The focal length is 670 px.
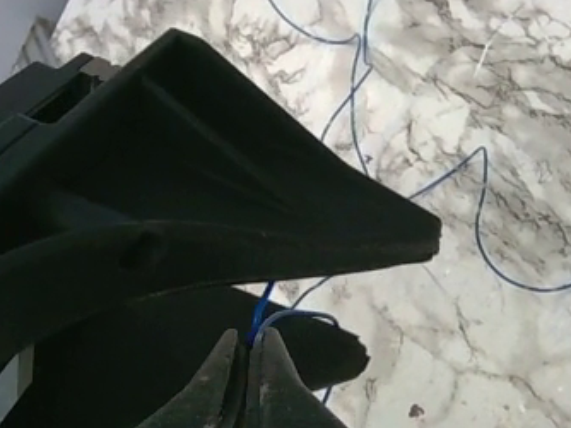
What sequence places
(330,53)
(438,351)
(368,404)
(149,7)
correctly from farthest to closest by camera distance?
(149,7), (330,53), (368,404), (438,351)

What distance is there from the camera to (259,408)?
0.10 meters

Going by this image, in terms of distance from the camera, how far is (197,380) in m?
0.11

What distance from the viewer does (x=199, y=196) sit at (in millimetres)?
141

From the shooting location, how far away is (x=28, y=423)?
149mm

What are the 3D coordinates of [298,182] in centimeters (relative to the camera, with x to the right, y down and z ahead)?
(0.3, -0.7, 15.6)

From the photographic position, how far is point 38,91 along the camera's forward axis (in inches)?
5.57

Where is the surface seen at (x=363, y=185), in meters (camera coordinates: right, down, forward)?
(0.019, -0.007, 0.162)

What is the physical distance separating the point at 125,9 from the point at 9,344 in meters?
0.64

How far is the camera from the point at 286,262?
0.14 meters

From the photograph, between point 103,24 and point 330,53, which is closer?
point 330,53

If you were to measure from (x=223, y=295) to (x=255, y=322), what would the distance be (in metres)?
0.01

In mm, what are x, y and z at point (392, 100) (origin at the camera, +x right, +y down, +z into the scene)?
(65, -69, 413)

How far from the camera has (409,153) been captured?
0.40 metres

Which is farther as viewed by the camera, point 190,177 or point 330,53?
point 330,53

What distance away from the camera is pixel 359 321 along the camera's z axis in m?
0.40

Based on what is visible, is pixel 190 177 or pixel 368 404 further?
pixel 368 404

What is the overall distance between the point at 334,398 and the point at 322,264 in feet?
0.91

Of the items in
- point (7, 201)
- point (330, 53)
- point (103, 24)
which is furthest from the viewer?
point (103, 24)

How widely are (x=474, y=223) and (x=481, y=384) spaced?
3.29 inches

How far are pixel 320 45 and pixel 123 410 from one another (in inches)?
14.04

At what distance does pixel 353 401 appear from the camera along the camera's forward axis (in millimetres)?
390

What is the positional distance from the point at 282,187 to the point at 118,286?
0.05 metres
